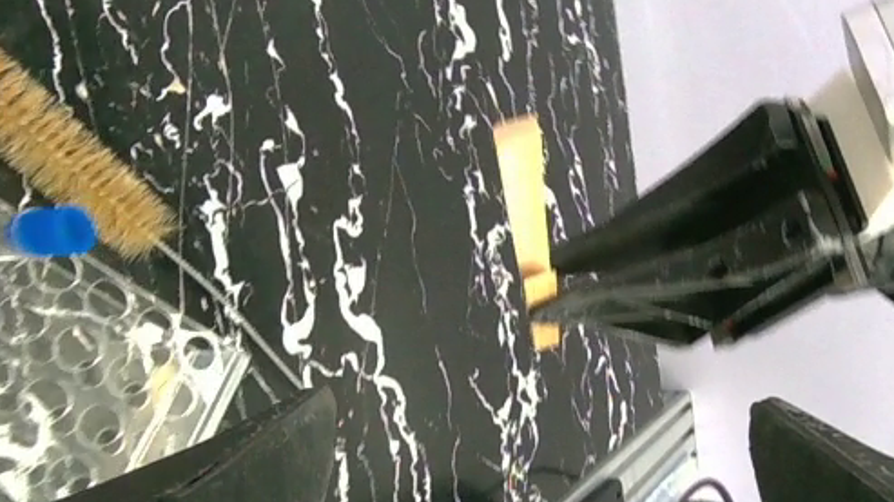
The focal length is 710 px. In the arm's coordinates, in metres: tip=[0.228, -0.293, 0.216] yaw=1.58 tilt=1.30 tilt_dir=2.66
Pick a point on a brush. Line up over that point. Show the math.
Brush: at (29, 129)
Going straight down, the gripper lands at: (51, 413)
Error right in the picture ≈ -0.025 m
Error up in the picture ≈ 0.094 m
Picture right, in the arm's axes = (cos(yaw), sin(yaw)) = (cos(1.58), sin(1.58)) = (-0.009, 1.000)
Picture up, in the arm's axes = (-sin(yaw), cos(yaw)) = (-1.000, -0.009)
Move = error right · picture right + error up · picture up = -0.025 · (-0.009, 1.000) + 0.094 · (-1.000, -0.009) = (-0.094, -0.026) m
New position = tip + move = (0.228, -0.293) + (-0.094, -0.026) = (0.134, -0.319) m
Length of the move = √((-0.094)² + (-0.026)²) = 0.098 m
Lined up before moving (within 0.02 m)? 0.098 ≥ 0.02, so no
